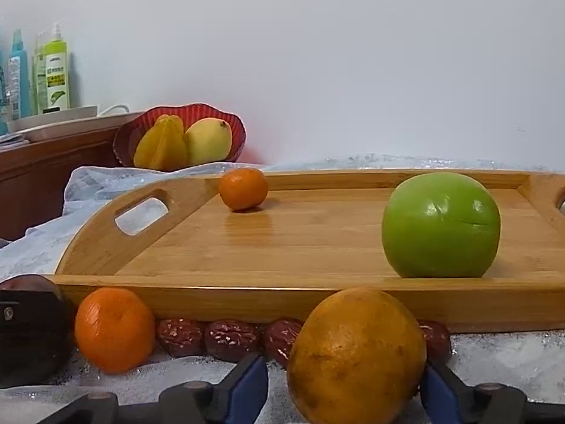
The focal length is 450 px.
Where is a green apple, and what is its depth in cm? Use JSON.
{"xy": [442, 218], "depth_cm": 19.0}
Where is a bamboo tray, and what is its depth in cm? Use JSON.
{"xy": [206, 262], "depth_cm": 26.9}
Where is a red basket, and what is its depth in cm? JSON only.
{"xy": [130, 135], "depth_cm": 64.5}
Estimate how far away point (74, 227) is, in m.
0.409
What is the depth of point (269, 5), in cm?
69.4
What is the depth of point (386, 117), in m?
0.740
